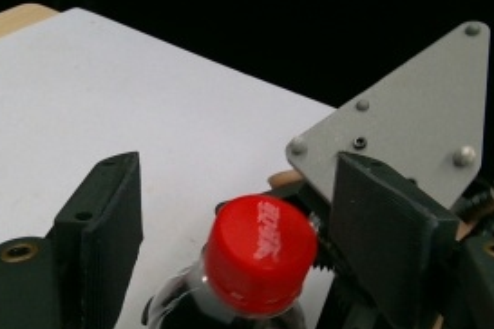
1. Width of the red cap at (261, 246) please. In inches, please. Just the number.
1
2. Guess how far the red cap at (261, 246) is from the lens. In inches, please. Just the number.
4
